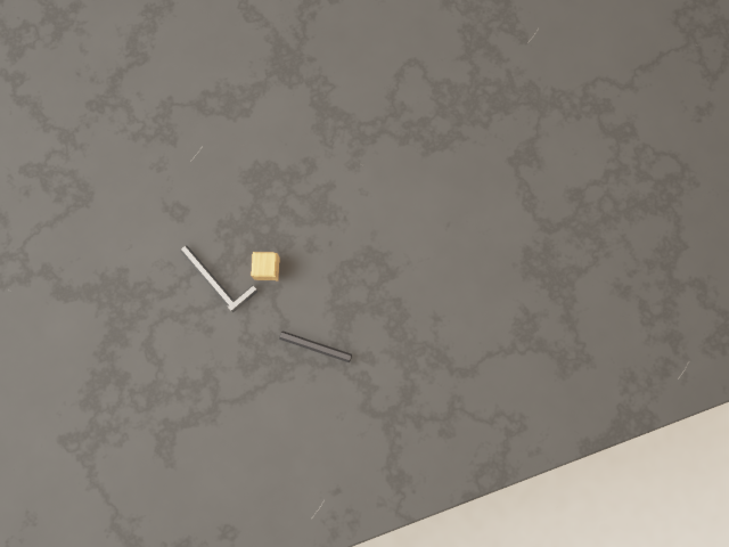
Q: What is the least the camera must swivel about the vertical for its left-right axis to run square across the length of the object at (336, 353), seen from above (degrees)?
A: 67
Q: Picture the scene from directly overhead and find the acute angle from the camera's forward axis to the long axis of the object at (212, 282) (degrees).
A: 37
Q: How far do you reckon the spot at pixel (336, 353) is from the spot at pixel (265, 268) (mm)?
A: 111
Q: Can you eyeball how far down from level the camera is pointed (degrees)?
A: 79
